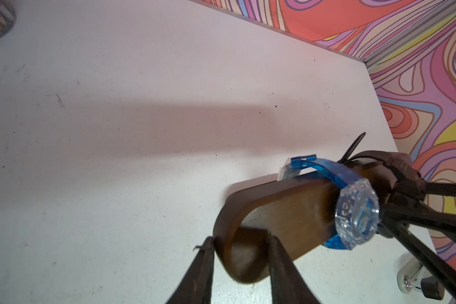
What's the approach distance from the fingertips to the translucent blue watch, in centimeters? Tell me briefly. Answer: Approximately 1.7 cm.
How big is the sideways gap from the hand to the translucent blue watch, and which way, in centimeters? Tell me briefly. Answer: Maybe 7.6 cm to the right.
